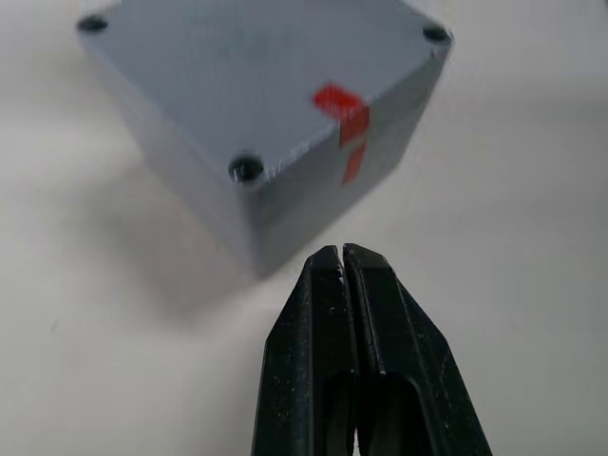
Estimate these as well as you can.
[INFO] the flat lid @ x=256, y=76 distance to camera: 3.7 in
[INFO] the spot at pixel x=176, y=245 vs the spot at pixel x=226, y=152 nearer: the spot at pixel x=226, y=152
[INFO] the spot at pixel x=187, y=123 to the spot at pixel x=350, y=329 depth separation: 0.9 in
